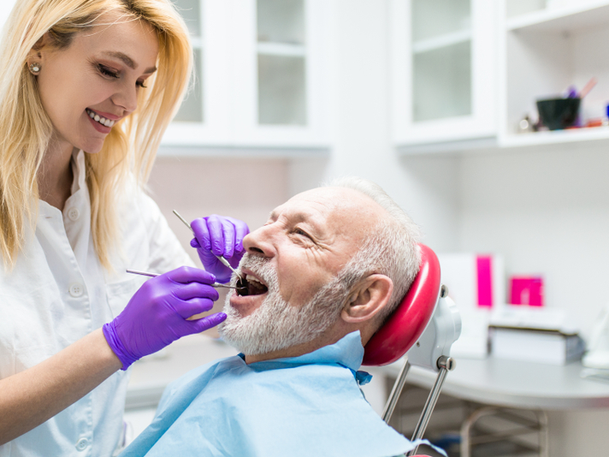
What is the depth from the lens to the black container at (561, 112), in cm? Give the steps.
Edge pixels: (536, 102), (581, 102)
Real size parallel to the image plane ≈ 15.5 cm
Apparent size = 581 - 536 = 45 px
Focal length ≈ 630 px
Distance = focal length × real size / apparent size = 630 × 15.5 / 45 = 217.0 cm
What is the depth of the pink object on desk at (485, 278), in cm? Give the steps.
Edge pixels: (484, 254), (485, 307)
Real size parallel to the image plane ≈ 21.8 cm
Apparent size = √((485 - 484)² + (307 - 254)²) = 53 px
Distance = focal length × real size / apparent size = 630 × 21.8 / 53 = 259.1 cm
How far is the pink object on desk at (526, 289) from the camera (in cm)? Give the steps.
Edge pixels: (509, 291), (543, 291)
Real size parallel to the image plane ≈ 13.7 cm
Apparent size = 543 - 509 = 34 px
Distance = focal length × real size / apparent size = 630 × 13.7 / 34 = 253.9 cm
